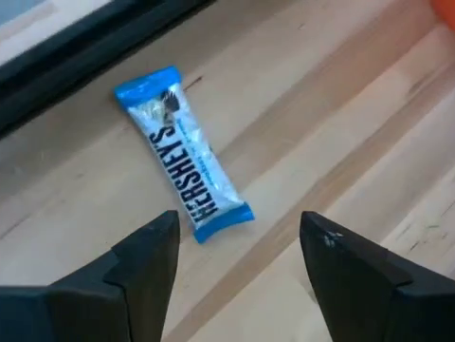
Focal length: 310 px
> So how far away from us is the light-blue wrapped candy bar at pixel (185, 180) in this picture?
About 15.4 cm.
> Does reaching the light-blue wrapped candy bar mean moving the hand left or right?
I'd say left.
